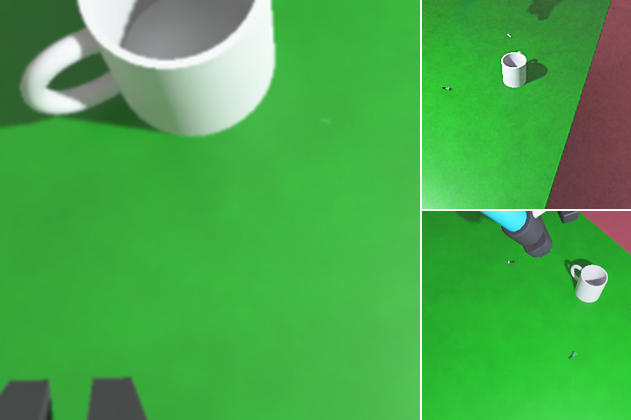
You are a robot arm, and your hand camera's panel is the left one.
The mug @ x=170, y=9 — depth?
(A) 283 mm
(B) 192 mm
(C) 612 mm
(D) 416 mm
(D)
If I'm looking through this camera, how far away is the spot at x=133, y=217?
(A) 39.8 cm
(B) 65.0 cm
(A)
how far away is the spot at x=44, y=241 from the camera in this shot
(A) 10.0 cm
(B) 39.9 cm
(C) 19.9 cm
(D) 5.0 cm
(B)
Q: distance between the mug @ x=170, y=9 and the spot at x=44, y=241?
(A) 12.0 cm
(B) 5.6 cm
(A)
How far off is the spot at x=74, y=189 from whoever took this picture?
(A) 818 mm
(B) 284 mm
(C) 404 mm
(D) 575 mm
(C)
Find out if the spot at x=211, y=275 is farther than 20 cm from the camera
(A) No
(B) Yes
(B)
